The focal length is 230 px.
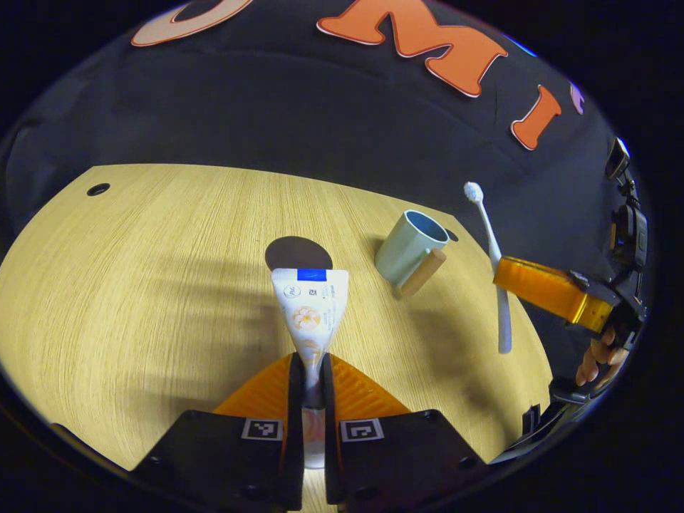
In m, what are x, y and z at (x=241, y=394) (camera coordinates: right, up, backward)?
(-0.048, -0.079, -0.087)

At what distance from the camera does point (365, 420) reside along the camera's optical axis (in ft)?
0.230

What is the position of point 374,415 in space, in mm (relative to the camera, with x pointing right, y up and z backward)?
(18, -82, -80)

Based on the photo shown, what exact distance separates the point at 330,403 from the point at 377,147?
59.6cm

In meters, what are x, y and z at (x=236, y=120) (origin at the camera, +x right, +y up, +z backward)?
(-0.232, 0.368, -0.401)

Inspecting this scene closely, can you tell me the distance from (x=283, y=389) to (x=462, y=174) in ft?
2.437

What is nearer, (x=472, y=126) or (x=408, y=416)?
(x=408, y=416)

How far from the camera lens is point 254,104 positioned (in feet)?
1.229

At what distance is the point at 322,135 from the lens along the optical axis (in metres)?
0.480

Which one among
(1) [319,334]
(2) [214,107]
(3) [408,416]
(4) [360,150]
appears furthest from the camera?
(4) [360,150]

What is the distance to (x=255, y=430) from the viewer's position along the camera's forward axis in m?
0.057

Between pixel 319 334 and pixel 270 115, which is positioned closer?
pixel 319 334

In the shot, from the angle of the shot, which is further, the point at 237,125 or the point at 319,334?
the point at 237,125

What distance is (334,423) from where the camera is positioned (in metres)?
0.071

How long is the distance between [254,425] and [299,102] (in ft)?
1.883

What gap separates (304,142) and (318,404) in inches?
22.52

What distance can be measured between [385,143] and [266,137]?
0.970ft

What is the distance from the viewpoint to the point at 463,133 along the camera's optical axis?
18.64 inches

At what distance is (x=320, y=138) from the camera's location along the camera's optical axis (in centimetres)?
48.7

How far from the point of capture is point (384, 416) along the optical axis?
7.9 cm

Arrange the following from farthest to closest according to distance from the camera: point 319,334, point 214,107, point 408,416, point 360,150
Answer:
point 360,150
point 214,107
point 319,334
point 408,416

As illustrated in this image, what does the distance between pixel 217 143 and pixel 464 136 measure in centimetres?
65.2

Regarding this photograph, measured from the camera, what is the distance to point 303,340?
11.7cm
